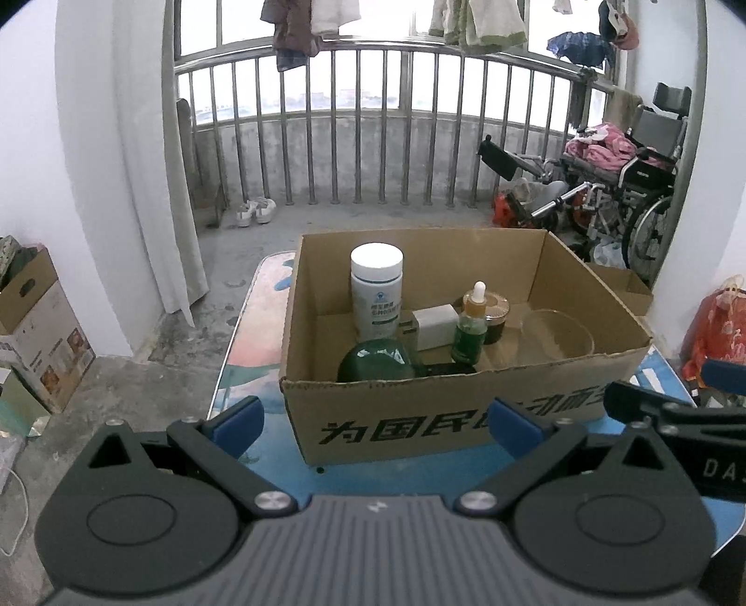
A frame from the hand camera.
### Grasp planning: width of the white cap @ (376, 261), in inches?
2.0 in

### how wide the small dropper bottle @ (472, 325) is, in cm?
3.0 cm

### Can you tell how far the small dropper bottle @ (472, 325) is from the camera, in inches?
13.6 in

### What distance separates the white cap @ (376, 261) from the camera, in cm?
33.9 cm

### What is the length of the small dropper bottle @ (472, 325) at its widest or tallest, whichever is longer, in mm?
89 mm

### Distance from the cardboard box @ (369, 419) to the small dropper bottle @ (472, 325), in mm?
157 mm

